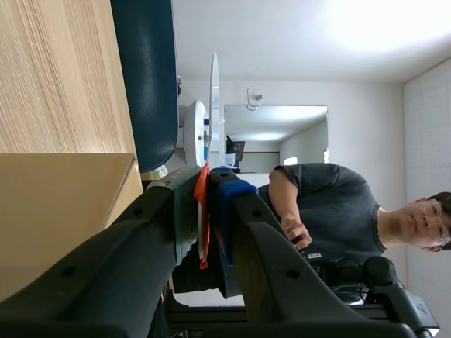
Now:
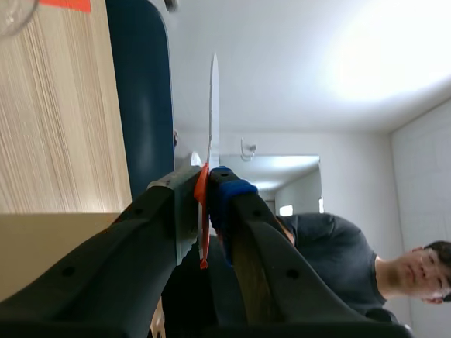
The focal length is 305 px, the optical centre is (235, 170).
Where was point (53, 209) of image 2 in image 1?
[51, 152]
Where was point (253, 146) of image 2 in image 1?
[260, 96]
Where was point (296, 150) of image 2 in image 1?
[303, 99]
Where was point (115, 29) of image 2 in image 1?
out of view
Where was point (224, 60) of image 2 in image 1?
[230, 0]
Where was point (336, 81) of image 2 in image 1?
[350, 25]
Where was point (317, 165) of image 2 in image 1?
[324, 116]
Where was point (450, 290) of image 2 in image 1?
[450, 239]
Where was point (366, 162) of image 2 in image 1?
[375, 113]
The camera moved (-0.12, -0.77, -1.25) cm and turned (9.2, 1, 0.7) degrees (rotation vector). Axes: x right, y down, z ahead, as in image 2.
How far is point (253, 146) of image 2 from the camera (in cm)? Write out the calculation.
Same point in image 1: (260, 96)
Lens distortion: small
With the camera's turn undone = (260, 96) rotated by (-9.2, -1, -0.7) degrees = (253, 146)
Parallax in x = 253 − 253 = 0 px, too small to triangulate
Estimated depth ≈ 284.5 cm
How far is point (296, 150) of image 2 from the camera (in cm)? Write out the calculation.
Same point in image 1: (303, 99)
Lens distortion: small
With the camera's turn undone = (303, 99) rotated by (-9.2, -1, -0.7) degrees = (295, 149)
Parallax in x = 295 − 296 = -1 px, too small to triangulate
Estimated depth ≈ 283.6 cm
